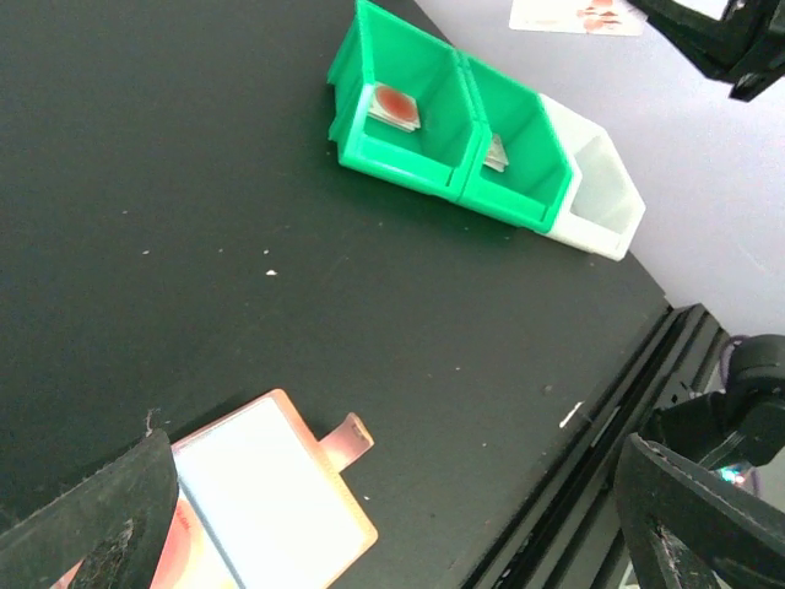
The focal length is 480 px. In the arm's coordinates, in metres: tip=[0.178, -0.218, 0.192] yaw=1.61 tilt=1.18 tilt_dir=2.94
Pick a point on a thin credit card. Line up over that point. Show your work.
Thin credit card: pixel (579, 19)
Where the gripper would land: (204, 576)
Gap right in the image ≈ 0.121 m
Gap up in the image ≈ 0.306 m
Image right, in the arm's axes = (cos(yaw), sin(yaw)) = (cos(1.61), sin(1.61)) = (-0.039, 0.999)
Image up, in the arm's axes = (-sin(yaw), cos(yaw)) = (-0.999, -0.039)
Move = gap right × image right + gap up × image up = 0.121 × (-0.039, 0.999) + 0.306 × (-0.999, -0.039) = (-0.310, 0.109) m
New position = tip + move = (0.178, -0.218) + (-0.310, 0.109) = (-0.132, -0.109) m
Distance to move = √((-0.310)² + 0.109²) = 0.329 m
Lined up before moving (within 0.02 m)? 0.329 ≥ 0.02, so no
